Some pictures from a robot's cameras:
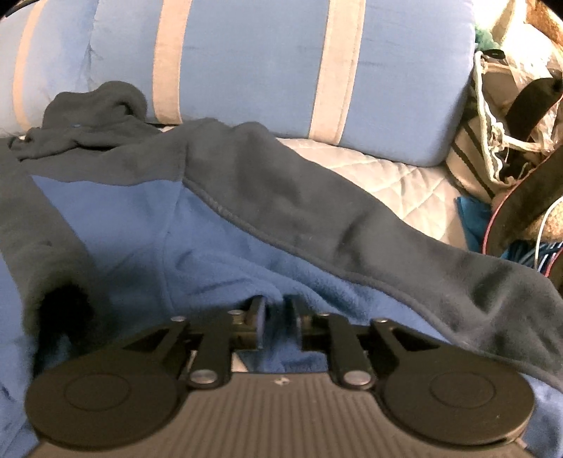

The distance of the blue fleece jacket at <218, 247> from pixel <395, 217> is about 0.153 m.
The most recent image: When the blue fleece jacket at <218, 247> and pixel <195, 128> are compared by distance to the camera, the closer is the blue fleece jacket at <218, 247>.
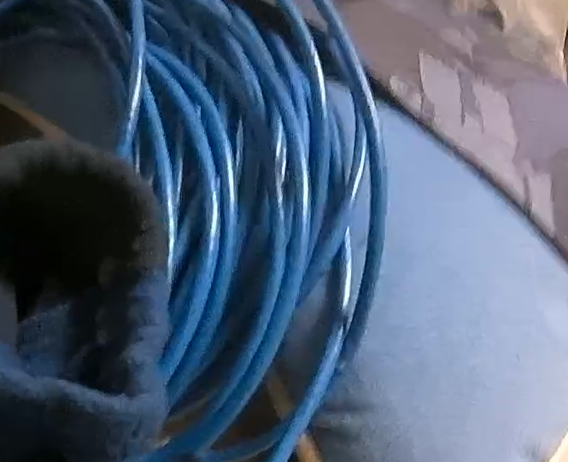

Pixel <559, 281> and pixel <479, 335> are 0.064 m apart.
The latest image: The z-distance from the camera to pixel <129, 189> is 0.129 m.
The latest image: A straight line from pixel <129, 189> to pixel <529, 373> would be 0.178 m long.
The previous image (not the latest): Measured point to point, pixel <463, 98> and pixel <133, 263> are 0.408 m apart.
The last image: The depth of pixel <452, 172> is 0.263 m.
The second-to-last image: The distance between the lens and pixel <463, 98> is 0.241 m.
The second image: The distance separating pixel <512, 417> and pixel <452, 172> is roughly 0.102 m.
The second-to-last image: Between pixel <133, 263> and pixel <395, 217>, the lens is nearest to pixel <133, 263>.
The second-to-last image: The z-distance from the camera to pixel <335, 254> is 0.185 m.
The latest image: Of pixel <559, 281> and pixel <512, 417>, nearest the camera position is pixel <512, 417>.
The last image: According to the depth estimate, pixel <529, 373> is 0.234 m from the camera.
